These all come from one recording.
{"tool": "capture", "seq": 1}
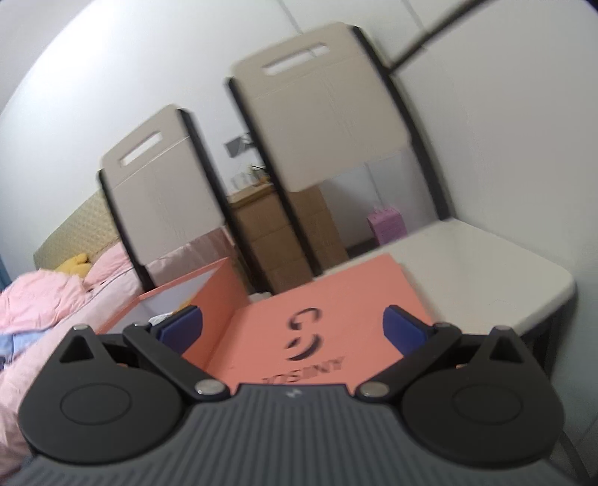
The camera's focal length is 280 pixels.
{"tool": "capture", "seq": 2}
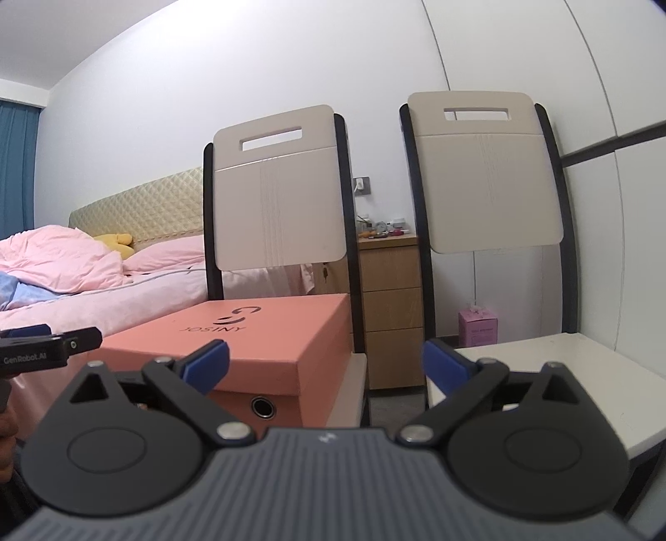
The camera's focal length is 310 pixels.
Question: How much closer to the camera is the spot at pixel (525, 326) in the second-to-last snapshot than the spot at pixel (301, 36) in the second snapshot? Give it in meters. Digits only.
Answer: 1.174

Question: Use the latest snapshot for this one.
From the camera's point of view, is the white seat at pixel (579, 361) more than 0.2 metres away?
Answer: yes

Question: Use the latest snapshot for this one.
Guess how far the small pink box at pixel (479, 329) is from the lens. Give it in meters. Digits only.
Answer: 1.099

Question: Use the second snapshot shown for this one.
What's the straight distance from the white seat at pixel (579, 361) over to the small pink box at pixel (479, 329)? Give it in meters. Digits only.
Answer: 0.764

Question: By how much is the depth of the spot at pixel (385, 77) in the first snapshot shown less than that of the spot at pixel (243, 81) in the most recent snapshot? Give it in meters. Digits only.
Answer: 0.965

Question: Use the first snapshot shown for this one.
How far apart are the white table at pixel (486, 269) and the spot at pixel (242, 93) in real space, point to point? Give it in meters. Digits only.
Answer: 0.577

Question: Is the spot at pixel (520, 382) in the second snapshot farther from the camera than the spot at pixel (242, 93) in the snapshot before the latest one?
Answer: no

